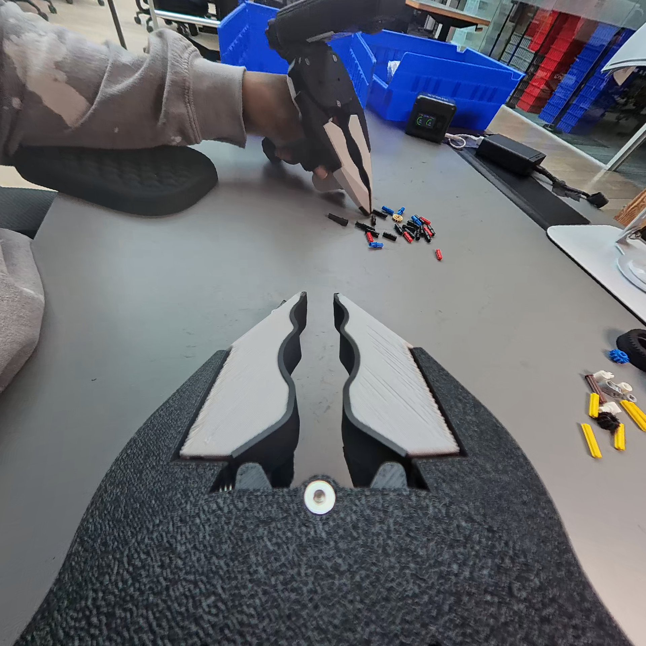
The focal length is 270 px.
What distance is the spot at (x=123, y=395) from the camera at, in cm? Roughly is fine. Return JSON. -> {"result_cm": 17}
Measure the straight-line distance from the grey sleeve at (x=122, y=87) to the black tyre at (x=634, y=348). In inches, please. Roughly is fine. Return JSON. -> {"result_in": 21}
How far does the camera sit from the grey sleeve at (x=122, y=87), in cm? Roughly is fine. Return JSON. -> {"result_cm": 25}
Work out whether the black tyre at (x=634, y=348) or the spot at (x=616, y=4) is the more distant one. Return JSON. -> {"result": "spot at (x=616, y=4)"}
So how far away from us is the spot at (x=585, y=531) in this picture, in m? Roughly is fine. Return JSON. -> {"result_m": 0.16}
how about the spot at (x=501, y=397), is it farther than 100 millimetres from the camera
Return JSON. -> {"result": true}
